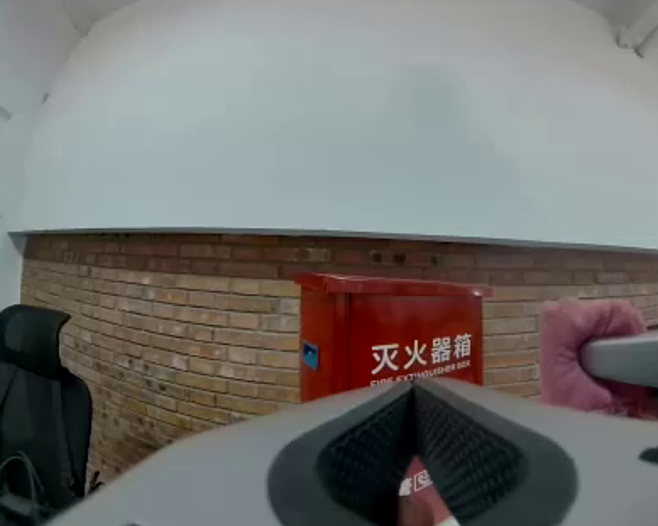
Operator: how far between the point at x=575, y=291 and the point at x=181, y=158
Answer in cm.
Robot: about 156.7 cm
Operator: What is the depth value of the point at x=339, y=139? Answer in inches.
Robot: about 30.6 in
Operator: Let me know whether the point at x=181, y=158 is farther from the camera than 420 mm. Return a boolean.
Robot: true
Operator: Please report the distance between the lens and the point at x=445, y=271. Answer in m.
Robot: about 0.792 m
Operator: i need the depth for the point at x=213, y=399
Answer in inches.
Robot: about 35.7 in
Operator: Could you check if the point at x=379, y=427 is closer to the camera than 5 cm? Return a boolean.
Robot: false
